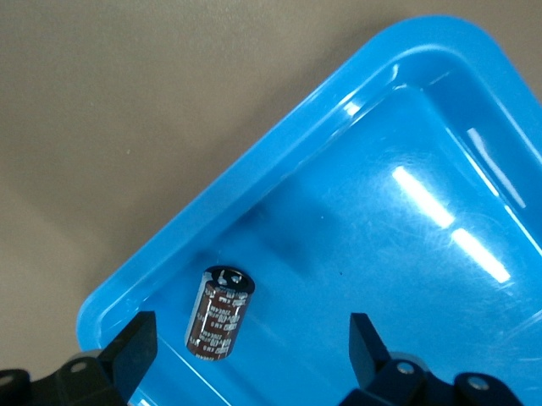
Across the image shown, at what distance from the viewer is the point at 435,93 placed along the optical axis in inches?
6.27

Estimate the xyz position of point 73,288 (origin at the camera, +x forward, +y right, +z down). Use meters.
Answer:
(0.216, -0.133, 0.054)

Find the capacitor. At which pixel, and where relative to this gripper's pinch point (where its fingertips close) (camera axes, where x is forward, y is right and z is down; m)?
[220,313], offset (0.009, -0.018, -0.006)

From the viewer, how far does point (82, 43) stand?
176mm

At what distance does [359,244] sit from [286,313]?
6.2 cm

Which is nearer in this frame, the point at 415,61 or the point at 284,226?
the point at 415,61

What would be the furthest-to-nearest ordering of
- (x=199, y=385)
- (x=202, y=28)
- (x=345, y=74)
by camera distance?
(x=199, y=385), (x=202, y=28), (x=345, y=74)

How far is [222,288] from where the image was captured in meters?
0.172

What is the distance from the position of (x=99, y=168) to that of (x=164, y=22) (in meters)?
0.090

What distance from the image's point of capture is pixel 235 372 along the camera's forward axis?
21.7 centimetres

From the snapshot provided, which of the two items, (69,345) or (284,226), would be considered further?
(69,345)

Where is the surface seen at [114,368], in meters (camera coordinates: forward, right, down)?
(0.114, -0.056, 0.057)

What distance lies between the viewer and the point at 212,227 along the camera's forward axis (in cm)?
16.9

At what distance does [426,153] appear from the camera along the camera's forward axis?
17.1cm

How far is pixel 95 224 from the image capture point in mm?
203

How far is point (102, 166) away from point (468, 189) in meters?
0.207

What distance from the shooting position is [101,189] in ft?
0.644

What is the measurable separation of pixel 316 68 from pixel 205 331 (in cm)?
15.1
